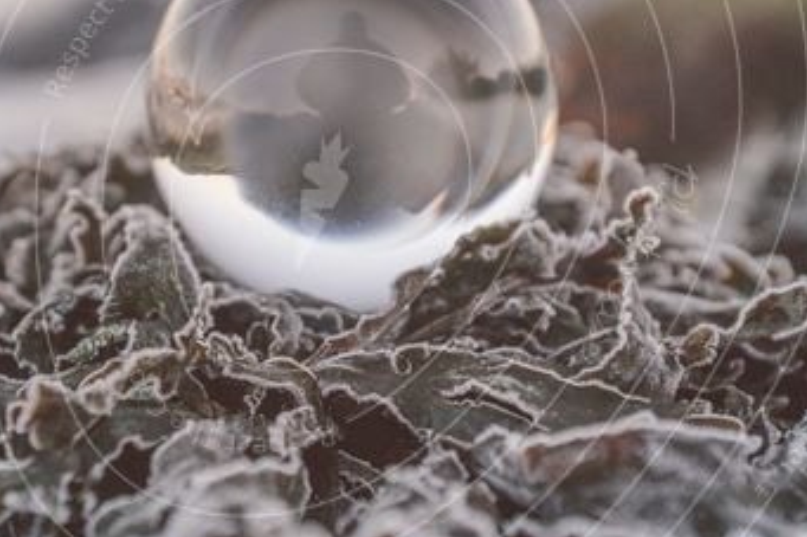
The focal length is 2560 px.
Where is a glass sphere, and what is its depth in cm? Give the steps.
Location: (349, 100)
Endpoints: (164, 195), (528, 5)
Size in pixels = sqrt((528 - 164)^2 + (195 - 5)^2) = 411 px
Real size ≈ 8.0 cm
Depth = focal length * real size / size in pixels = 2560 * 8.0 / 411 = 49.8 cm
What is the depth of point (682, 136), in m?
0.574
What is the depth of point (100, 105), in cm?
56.5
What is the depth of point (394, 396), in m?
0.485
